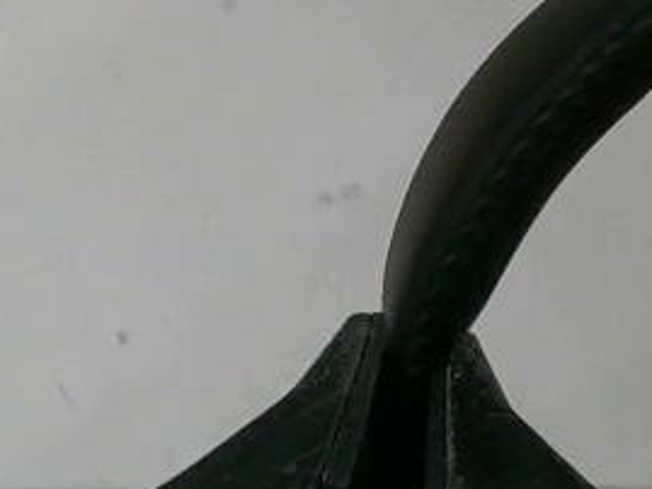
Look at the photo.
Question: Out of pixel <403, 124> and pixel <556, 22>, which one is the farther away?
Answer: pixel <403, 124>

Question: Out of pixel <32, 466> and pixel <410, 318>, which one is the farther away?
Answer: pixel <32, 466>

Question: What's the distance to pixel <292, 211> from the camera position?
Answer: 52.6 centimeters

Question: what depth is pixel <362, 105> at
Answer: 55.0 centimeters

Question: Does pixel <260, 337> lie beyond 120 centimeters of the camera? True or false?
Answer: false

Question: Pixel <403, 124> and pixel <260, 337>: distance?
Answer: 14.5 centimeters

Question: how far between pixel <362, 105> and pixel <410, 318>
Answer: 43.9 centimeters

Question: Measure the straight-line distance from pixel <32, 466> to pixel <556, 22>.
Answer: 43.3 centimeters

